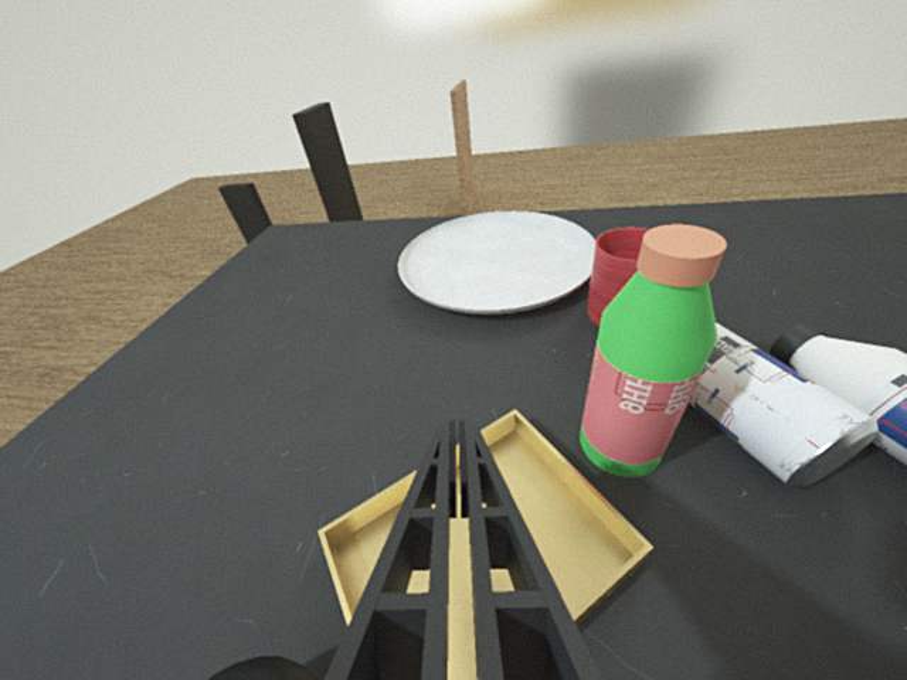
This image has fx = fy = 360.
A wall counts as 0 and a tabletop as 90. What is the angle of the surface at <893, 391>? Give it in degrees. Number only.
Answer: 46
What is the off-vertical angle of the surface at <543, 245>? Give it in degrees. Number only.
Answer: 90
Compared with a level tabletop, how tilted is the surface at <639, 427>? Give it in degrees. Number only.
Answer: 90
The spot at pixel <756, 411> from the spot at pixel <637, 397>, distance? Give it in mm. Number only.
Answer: 83
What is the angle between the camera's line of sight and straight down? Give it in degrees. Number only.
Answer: 49
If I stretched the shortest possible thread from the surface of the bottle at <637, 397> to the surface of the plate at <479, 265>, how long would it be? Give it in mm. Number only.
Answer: 114
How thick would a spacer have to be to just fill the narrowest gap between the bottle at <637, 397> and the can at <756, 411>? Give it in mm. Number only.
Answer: 25
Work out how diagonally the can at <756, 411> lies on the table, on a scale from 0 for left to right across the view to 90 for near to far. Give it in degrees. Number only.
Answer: 68
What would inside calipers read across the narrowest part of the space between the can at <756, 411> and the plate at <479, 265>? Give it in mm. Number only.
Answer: 74
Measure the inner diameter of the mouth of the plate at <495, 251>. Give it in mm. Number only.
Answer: 224
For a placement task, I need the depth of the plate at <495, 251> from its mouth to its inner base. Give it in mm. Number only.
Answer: 18
